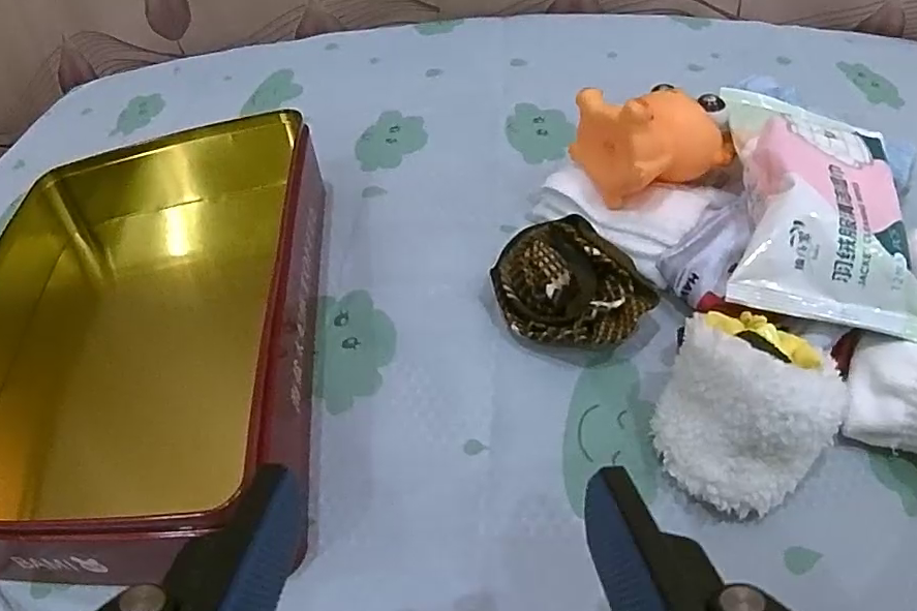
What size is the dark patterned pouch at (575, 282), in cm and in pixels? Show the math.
Real size ≈ 5.3 cm
Edge pixels: (526, 340), (610, 241)
Apparent size = √((610 − 526)² + (340 − 241)²) = 130 px
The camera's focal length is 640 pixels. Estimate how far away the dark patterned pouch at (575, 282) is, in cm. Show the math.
Distance = focal length × real size ÷ apparent size = 640 × 5.3 ÷ 130 = 26.1 cm
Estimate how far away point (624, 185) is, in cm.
27.0
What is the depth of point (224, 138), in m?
0.330
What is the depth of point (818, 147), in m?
0.235
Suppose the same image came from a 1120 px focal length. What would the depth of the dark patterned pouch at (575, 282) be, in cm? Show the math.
Distance = focal length × real size ÷ apparent size = 1120 × 5.3 ÷ 130 = 45.7 cm
